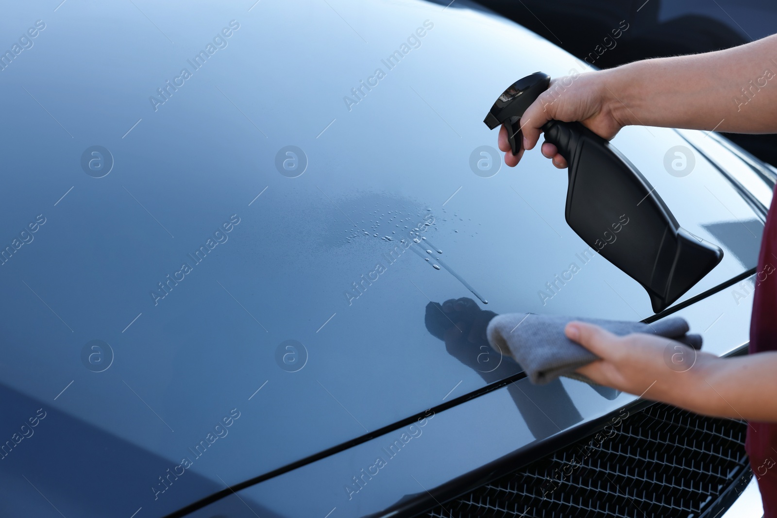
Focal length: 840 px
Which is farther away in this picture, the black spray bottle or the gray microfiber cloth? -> The black spray bottle.
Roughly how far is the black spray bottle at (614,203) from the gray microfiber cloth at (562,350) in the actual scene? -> It comes to 250 millimeters.
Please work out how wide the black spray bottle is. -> Around 85 millimeters across.
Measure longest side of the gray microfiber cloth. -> Looks like 159 millimeters.
